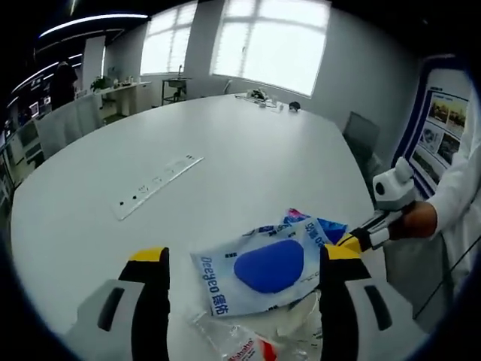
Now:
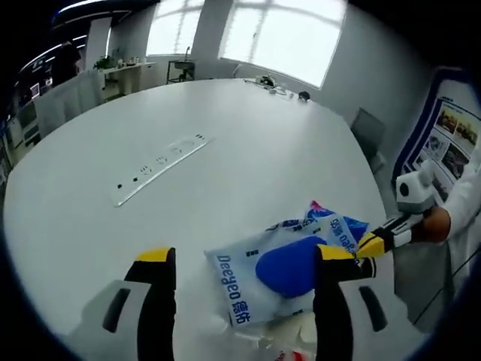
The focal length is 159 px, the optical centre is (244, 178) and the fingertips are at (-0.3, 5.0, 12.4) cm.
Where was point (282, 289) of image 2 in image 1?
[259, 286]
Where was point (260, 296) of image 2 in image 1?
[237, 292]
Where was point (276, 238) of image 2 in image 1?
[253, 242]
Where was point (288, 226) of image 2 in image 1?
[263, 232]
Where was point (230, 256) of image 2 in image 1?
[211, 257]
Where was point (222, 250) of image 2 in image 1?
[205, 252]
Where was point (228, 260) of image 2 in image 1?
[209, 260]
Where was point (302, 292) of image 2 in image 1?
[277, 290]
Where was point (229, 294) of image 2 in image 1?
[209, 288]
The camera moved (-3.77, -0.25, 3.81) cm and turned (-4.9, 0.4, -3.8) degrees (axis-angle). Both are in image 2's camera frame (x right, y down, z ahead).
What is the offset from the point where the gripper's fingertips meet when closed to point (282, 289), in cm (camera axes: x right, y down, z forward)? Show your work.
Match in image 1: (259, 286)
Lens distortion: too large to triangulate
Estimated depth ≈ 15.2 cm
Right of the camera ≈ 4.6 cm
Down from the camera ≈ 13.3 cm
Offset = (right, down, depth) - fingertips = (4.6, 13.3, 15.2) - (-0.3, 5.0, 12.4) = (4.9, 8.3, 2.8) cm
Between the fingers? no
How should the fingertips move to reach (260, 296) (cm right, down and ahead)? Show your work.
Match in image 1: (237, 292)
Lens distortion: too large to triangulate
Estimated depth ≈ 14.6 cm
Right of the camera ≈ 1.8 cm
Down from the camera ≈ 13.6 cm
Offset = (right, down, depth) - fingertips = (1.8, 13.6, 14.6) - (-0.3, 5.0, 12.4) = (2.1, 8.6, 2.2) cm
Between the fingers? no
